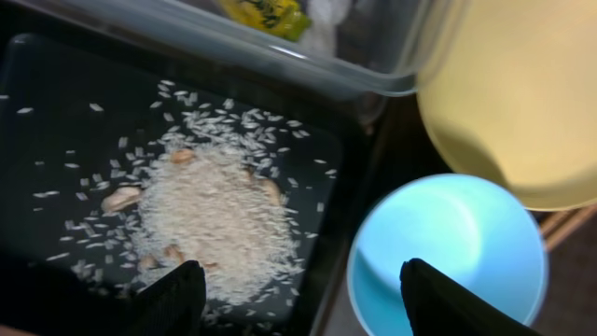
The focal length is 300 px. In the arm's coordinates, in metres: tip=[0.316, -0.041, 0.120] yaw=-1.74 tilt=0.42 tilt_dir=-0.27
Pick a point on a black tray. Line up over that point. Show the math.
Black tray: pixel (48, 314)
Where the gripper would land: (291, 208)
Gap right in the picture ≈ -0.179 m
Gap up in the picture ≈ -0.081 m
Picture right, in the arm's axes = (cos(yaw), sin(yaw)) = (cos(-1.74), sin(-1.74)) = (-0.168, -0.986)
Picture up, in the arm's axes = (-sin(yaw), cos(yaw)) = (0.986, -0.168)
Move = gap right * picture right + gap up * picture up = -0.179 * (-0.168, -0.986) + (-0.081) * (0.986, -0.168) = (-0.050, 0.190) m
Goal = tip + move = (0.316, -0.041) + (-0.050, 0.190) = (0.266, 0.149) m
Length of the move = sqrt((-0.050)^2 + 0.190^2) = 0.196 m
Lined up to begin with (within 0.02 m)? 0.196 >= 0.02, so no
